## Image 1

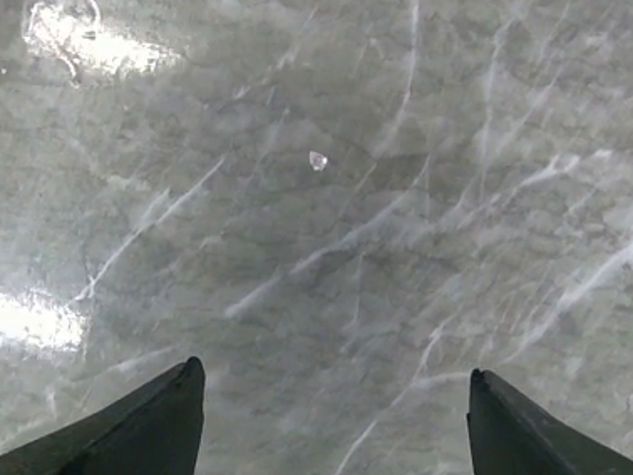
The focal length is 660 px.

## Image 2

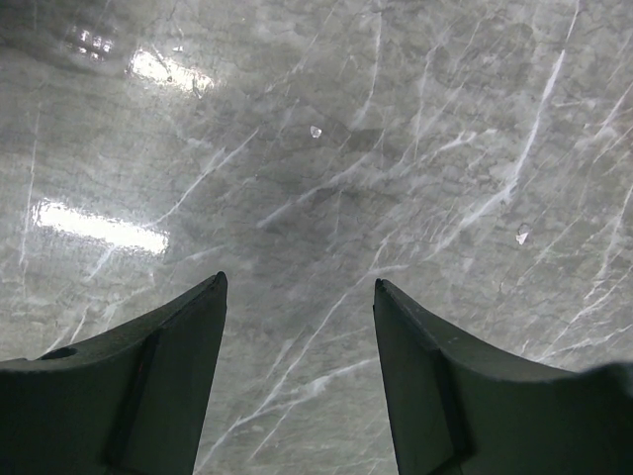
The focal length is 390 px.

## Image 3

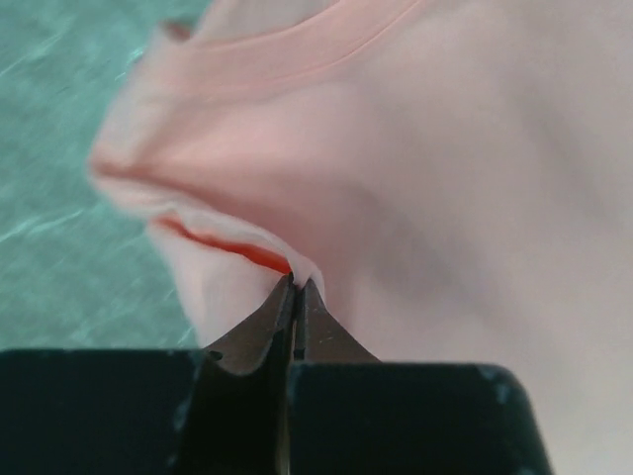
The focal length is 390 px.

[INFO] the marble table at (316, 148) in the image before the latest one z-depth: 23.2 centimetres
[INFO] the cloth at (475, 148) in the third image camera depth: 18.3 centimetres
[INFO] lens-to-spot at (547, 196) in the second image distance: 28.3 centimetres
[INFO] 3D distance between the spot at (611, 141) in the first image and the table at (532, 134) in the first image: 3.8 centimetres
